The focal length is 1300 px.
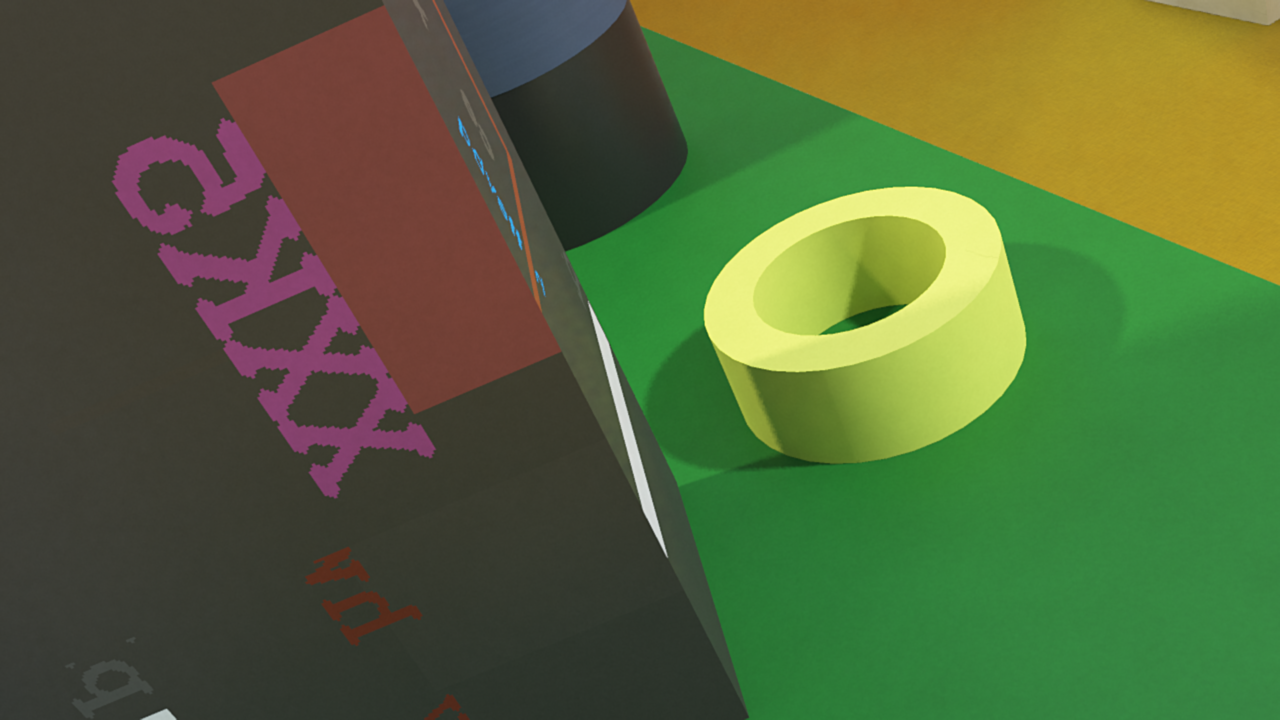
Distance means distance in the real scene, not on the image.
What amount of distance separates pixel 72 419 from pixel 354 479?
0.029 metres

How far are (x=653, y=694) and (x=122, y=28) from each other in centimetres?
10.0

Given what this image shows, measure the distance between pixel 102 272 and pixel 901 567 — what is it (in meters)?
0.112

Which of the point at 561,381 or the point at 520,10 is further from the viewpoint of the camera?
the point at 520,10

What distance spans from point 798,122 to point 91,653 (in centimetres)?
20.4

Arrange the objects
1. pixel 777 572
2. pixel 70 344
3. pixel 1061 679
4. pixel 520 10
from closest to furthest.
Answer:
1. pixel 70 344
2. pixel 1061 679
3. pixel 777 572
4. pixel 520 10

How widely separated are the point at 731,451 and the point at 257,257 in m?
0.108

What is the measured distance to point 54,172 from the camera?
0.119 metres

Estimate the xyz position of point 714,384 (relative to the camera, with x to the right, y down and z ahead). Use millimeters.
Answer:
(13, 4, 233)

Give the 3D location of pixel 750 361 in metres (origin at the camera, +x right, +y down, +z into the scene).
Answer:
(0.017, 0.000, 0.201)

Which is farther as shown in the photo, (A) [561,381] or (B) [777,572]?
(B) [777,572]

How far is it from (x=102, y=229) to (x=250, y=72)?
0.070 feet

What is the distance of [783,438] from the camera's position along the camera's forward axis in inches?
8.19

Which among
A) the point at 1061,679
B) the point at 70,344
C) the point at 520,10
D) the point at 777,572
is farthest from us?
the point at 520,10

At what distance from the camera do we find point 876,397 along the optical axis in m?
0.195

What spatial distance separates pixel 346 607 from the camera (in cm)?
15.0

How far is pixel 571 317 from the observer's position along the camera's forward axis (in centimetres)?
16.0

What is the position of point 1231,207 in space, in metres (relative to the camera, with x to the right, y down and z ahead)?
(0.643, -0.166, 1.418)

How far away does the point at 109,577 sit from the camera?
14.3 cm

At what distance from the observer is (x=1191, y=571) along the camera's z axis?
164mm

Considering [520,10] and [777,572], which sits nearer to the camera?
[777,572]

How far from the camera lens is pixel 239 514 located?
14.1cm

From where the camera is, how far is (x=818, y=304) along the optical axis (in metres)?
0.231
